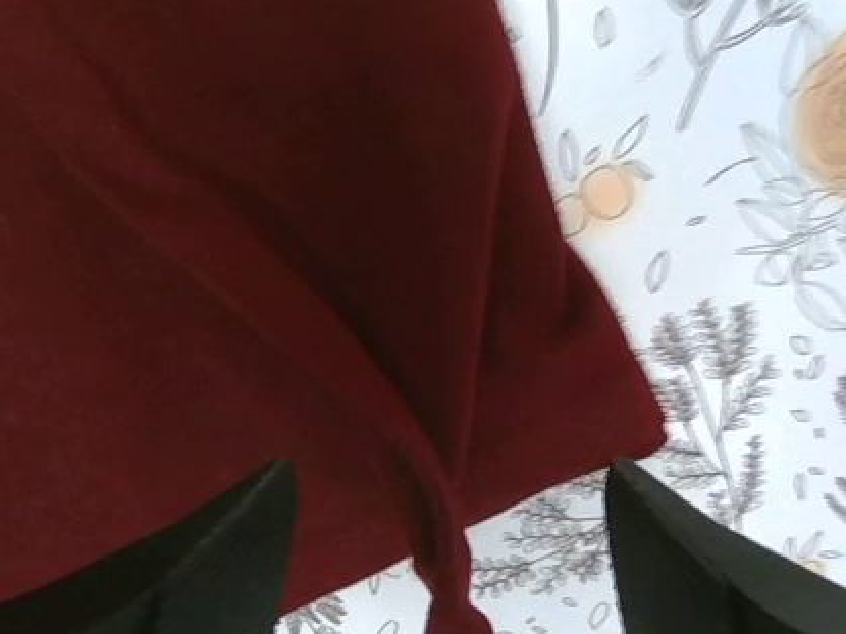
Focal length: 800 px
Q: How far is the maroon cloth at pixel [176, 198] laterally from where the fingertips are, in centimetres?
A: 5.8 centimetres to the left to line up with the maroon cloth at pixel [176, 198].
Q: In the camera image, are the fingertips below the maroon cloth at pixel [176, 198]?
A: Yes.
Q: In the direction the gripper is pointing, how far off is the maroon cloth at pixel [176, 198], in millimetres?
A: Around 56 millimetres to go.
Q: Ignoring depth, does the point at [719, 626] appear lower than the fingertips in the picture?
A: Yes.
